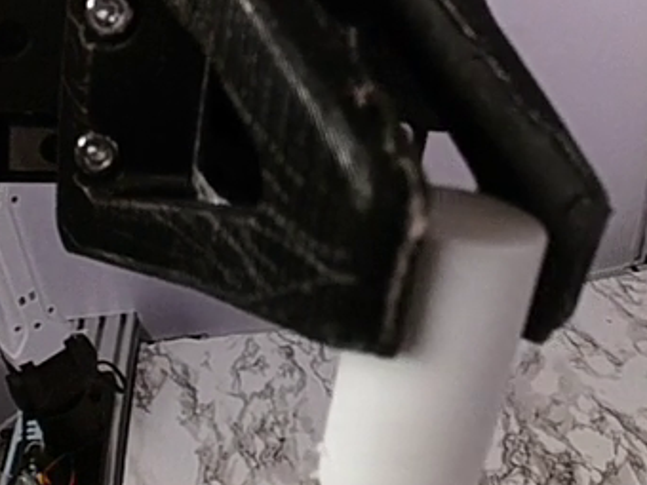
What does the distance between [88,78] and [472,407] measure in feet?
0.229

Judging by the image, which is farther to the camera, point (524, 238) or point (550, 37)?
point (550, 37)

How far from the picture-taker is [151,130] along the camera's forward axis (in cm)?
9.7

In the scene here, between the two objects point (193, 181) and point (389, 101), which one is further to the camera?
point (193, 181)

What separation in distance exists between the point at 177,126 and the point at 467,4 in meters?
0.048

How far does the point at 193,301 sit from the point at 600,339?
1.663ft

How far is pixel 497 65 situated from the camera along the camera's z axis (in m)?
0.064

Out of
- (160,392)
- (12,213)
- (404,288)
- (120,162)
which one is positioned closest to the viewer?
(404,288)

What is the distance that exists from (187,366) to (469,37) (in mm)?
722

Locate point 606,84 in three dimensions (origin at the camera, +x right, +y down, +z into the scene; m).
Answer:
(0.359, -0.200, 0.765)

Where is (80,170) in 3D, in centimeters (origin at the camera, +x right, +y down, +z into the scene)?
(-3.8, -1.1, 9.8)

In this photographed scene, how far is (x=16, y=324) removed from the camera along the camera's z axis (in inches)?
20.33

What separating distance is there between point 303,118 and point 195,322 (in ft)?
2.698

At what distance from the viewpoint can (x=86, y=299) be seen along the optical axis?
84.2cm

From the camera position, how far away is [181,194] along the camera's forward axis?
0.329ft

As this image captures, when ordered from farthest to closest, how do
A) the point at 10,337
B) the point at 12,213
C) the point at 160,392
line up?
the point at 160,392 → the point at 10,337 → the point at 12,213

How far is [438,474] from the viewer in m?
0.062

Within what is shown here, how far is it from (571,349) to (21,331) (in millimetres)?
579

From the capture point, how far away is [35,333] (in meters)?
0.526

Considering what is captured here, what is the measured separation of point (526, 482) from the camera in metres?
0.564

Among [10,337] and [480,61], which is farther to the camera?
[10,337]

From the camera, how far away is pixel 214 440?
64.7 cm

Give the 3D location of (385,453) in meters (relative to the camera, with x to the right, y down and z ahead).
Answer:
(0.006, 0.020, 0.061)
